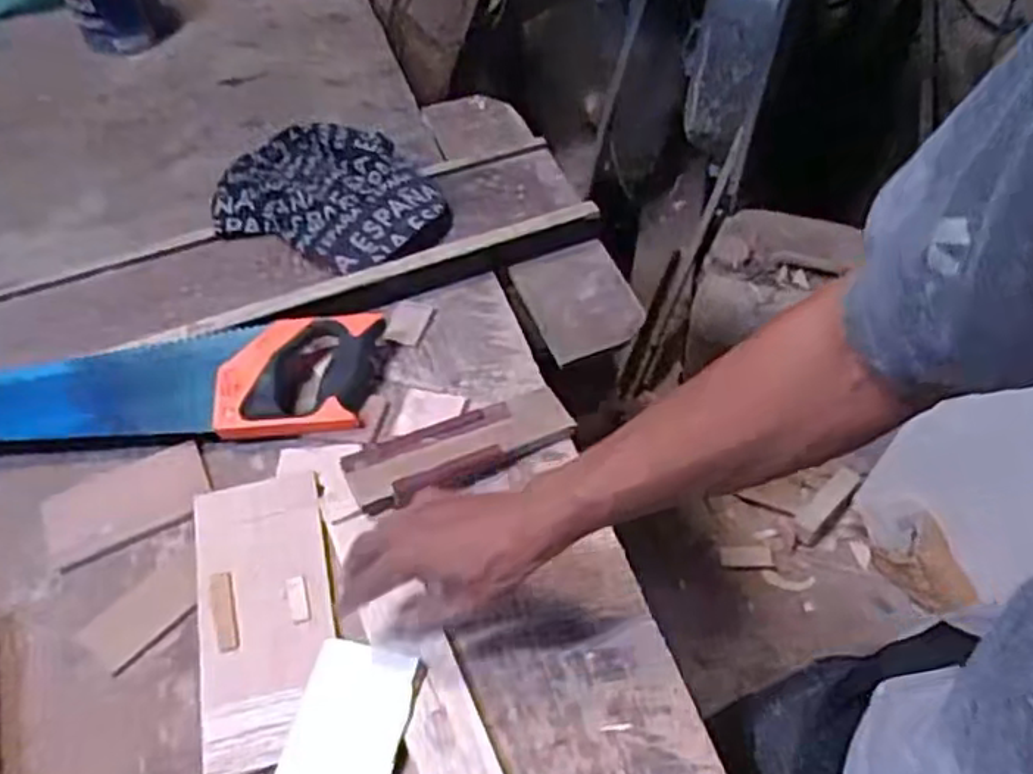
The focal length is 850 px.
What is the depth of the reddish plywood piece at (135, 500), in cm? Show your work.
Edges: (43, 537), (206, 471)
Physical span: about 15.1 cm
Apparent span = sqrt((206 - 43)^2 + (537 - 471)^2) = 176 px
Depth = focal length * physical span / apparent span = 850 * 15.1 / 176 = 72.9 cm
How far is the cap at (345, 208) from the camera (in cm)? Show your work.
Edges: (230, 164), (447, 235)
Physical span: about 24.6 cm
Apparent span = sqrt((447 - 230)^2 + (235 - 164)^2) = 228 px
Depth = focal length * physical span / apparent span = 850 * 24.6 / 228 = 91.7 cm
